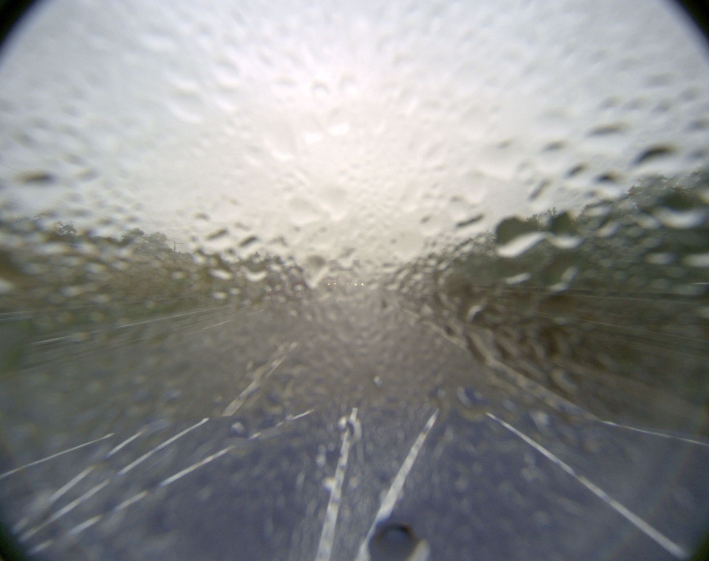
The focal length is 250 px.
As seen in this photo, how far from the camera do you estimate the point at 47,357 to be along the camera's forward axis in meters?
6.05

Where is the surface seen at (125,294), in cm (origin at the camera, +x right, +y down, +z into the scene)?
(-1599, 80, 1729)

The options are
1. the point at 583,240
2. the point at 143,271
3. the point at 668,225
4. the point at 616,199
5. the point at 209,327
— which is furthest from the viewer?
the point at 583,240

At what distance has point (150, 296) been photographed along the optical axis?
18.5 meters

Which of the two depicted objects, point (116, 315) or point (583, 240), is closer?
point (116, 315)

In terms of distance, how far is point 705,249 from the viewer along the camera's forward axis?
21525 millimetres

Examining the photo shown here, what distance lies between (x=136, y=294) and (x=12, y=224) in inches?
2955

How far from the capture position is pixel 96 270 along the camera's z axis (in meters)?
18.1

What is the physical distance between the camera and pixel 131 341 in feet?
24.9

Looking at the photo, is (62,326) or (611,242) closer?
(62,326)

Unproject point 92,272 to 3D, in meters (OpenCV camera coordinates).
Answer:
(-18.47, -0.73, 17.48)

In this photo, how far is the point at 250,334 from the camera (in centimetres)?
807

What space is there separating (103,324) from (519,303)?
17.2 meters

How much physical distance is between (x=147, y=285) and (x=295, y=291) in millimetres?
11470

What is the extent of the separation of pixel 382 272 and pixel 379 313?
24.3ft

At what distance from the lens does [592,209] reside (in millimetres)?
35472

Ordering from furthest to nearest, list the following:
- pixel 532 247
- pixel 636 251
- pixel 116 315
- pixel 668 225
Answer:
pixel 532 247
pixel 636 251
pixel 668 225
pixel 116 315

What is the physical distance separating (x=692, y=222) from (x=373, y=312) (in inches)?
1308

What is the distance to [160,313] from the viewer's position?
14967mm

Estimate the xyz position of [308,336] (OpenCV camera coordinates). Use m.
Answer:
(-1.45, 1.62, 7.67)

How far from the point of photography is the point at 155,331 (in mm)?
9005

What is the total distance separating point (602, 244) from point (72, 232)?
11979 cm
